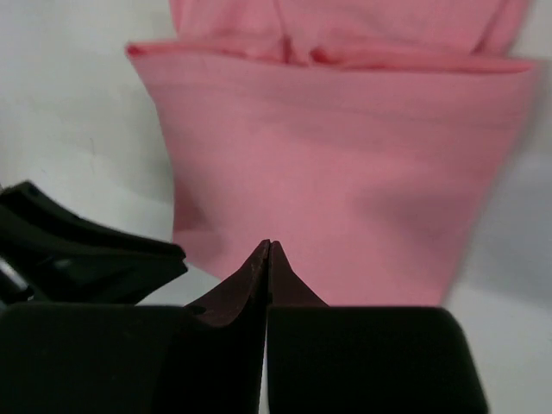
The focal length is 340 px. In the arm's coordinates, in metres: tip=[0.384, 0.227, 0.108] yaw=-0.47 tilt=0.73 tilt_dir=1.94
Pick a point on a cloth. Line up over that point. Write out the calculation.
Cloth: at (341, 129)
Where the gripper would land: (349, 191)
Gap right in the image ≈ -0.008 m
Gap up in the image ≈ 0.038 m
Image right, in the arm's axes = (cos(yaw), sin(yaw)) = (cos(-0.47), sin(-0.47)) = (0.892, -0.453)
Image up, in the arm's axes = (-sin(yaw), cos(yaw)) = (0.453, 0.892)
Move = gap right × image right + gap up × image up = -0.008 × (0.892, -0.453) + 0.038 × (0.453, 0.892) = (0.010, 0.038) m
Target = tip + move = (0.384, 0.227) + (0.010, 0.038) = (0.394, 0.265) m
Distance to move = √(0.010² + 0.038²) = 0.039 m
Already lined up (within 0.02 m)? 0.039 ≥ 0.02, so no
